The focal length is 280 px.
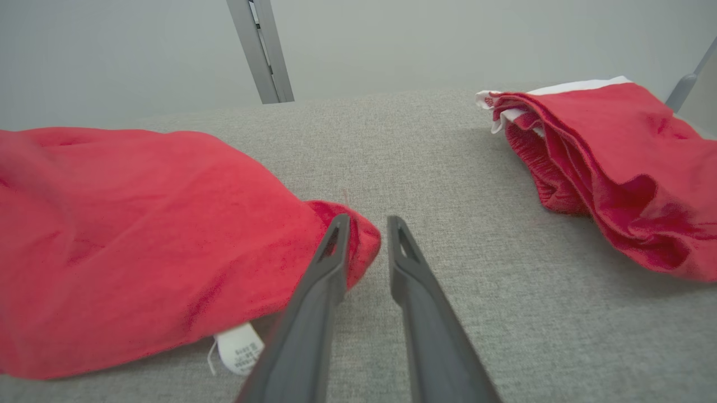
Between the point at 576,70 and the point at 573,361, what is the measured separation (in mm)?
722

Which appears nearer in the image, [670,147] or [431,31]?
[670,147]

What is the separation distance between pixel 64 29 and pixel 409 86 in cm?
70.0

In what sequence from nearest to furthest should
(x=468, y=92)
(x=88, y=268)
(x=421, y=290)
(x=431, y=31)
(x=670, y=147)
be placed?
(x=421, y=290)
(x=88, y=268)
(x=670, y=147)
(x=468, y=92)
(x=431, y=31)

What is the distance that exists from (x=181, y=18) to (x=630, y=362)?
728mm

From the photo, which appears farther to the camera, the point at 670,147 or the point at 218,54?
the point at 218,54

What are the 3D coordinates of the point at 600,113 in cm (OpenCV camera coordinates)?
(15.5, -5.8, 17.4)

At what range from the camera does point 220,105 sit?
62.3 cm

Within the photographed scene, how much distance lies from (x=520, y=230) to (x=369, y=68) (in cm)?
52.3

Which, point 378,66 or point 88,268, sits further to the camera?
point 378,66

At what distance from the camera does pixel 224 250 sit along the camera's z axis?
4.72 inches

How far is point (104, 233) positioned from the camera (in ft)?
0.433

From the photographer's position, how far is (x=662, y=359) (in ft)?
0.362

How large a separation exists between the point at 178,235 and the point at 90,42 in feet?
2.260

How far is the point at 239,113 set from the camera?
1.032ft

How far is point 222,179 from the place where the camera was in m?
0.138

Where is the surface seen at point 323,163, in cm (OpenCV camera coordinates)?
(-2.8, -3.0, 21.7)

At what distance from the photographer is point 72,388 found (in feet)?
0.389

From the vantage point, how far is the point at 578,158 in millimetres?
140

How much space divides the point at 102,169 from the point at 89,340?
0.104m

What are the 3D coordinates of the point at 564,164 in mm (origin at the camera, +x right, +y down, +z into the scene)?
(111, -21, 149)

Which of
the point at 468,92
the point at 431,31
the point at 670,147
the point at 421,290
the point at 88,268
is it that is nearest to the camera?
the point at 421,290

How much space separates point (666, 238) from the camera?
0.113 m
